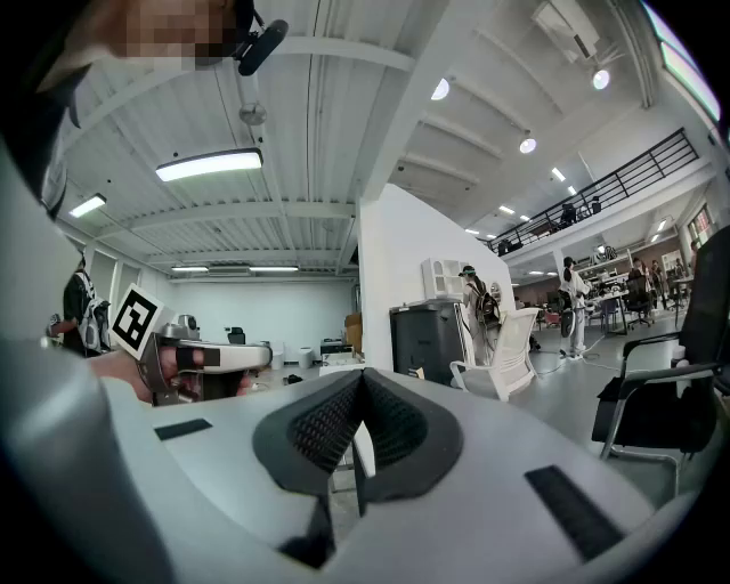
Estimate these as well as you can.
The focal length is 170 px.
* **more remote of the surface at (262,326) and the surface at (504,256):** The surface at (504,256).
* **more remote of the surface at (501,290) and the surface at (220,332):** The surface at (220,332).
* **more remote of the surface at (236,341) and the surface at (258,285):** The surface at (258,285).
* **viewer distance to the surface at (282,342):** 4.47 m.
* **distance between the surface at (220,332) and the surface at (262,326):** 1.29 m.
